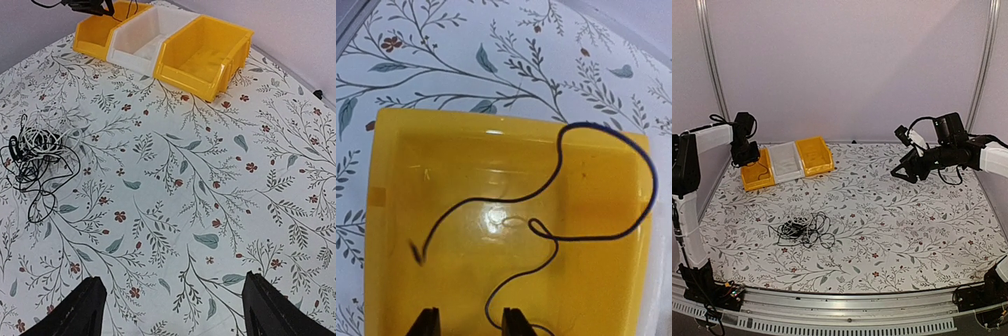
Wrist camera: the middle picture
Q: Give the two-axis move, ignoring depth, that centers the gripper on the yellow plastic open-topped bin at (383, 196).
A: Left: 0.032m, up: 0.042m
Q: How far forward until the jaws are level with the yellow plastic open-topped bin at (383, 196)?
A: 0.021m
